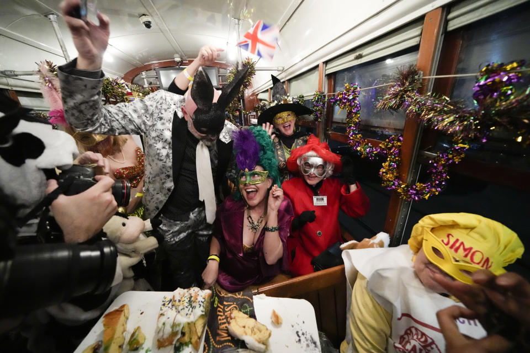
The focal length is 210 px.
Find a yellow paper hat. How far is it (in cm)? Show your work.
Location: (466, 244)
Endpoints: (411, 236), (523, 251)
Apparent size = √((523 - 411)² + (251 - 236)²) = 113 px
Physical size ≈ 31.0 cm
Depth = focal length · physical size / apparent size = 210 · 31.0 / 113 = 57.6 cm
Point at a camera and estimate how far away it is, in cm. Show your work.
Location: (89, 181)
Endpoints: (59, 174), (130, 194)
Apparent size = √((130 - 59)² + (194 - 174)²) = 74 px
Physical size ≈ 19.0 cm
Depth = focal length · physical size / apparent size = 210 · 19.0 / 74 = 53.9 cm
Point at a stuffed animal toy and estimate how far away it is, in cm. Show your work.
Location: (130, 244)
Endpoints: (129, 215), (131, 289)
Apparent size = √((131 - 129)² + (289 - 215)²) = 74 px
Physical size ≈ 25.9 cm
Depth = focal length · physical size / apparent size = 210 · 25.9 / 74 = 73.5 cm
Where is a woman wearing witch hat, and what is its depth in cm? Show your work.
Location: (283, 126)
Endpoints: (274, 76), (289, 178)
Apparent size = √((289 - 274)² + (178 - 76)²) = 103 px
Physical size ≈ 83.2 cm
Depth = focal length · physical size / apparent size = 210 · 83.2 / 103 = 169.6 cm
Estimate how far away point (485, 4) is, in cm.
74.0
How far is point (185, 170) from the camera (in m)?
0.962
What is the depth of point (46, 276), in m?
0.370
